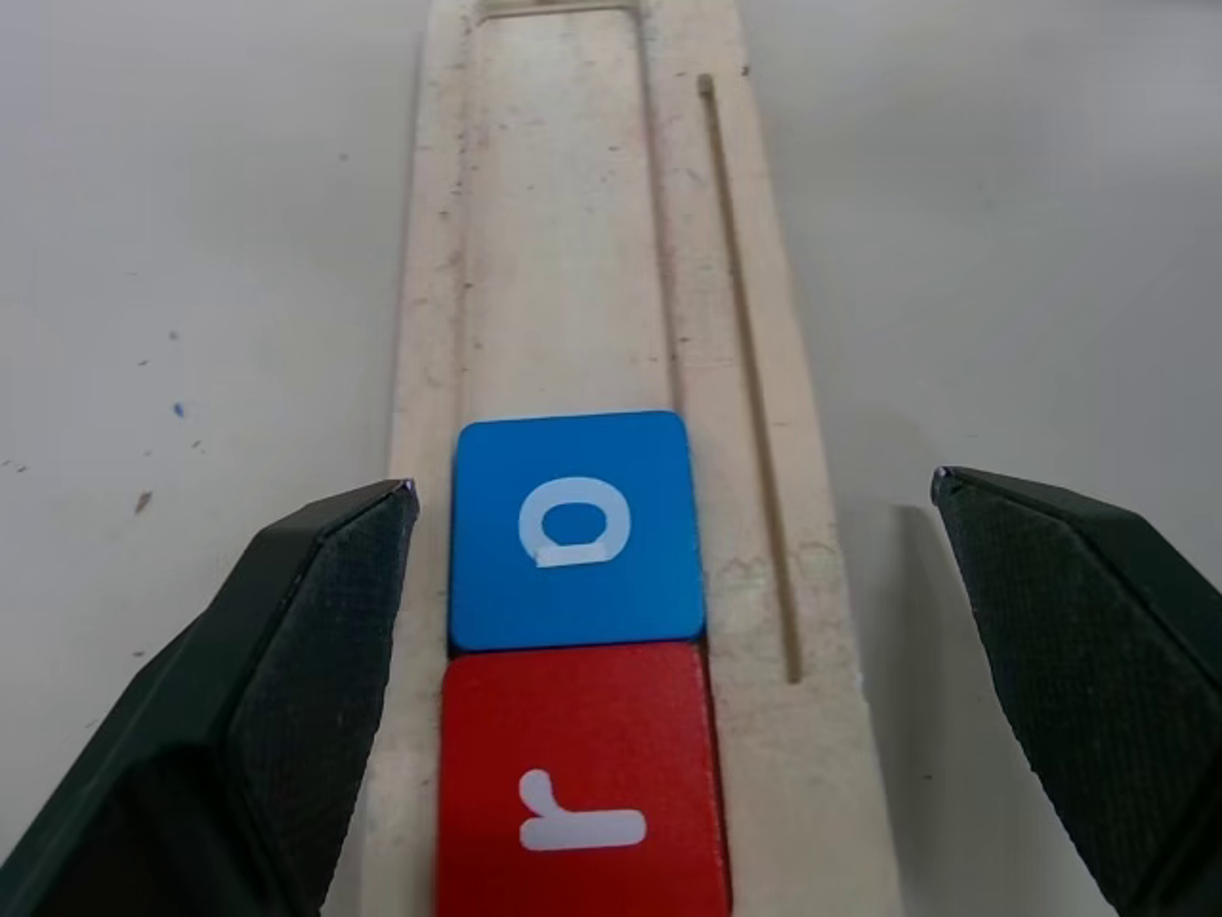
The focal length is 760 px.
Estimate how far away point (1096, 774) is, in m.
0.070
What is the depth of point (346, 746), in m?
0.077
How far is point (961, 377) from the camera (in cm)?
11.1
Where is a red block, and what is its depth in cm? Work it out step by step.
Location: (579, 782)
Opposite edges: (442, 780), (715, 780)
Span in the image = 715 − 442 = 273 px
True span ≈ 3.1 cm
Depth = focal length × true span ÷ span in the image = 760 × 3.1 ÷ 273 = 8.6 cm
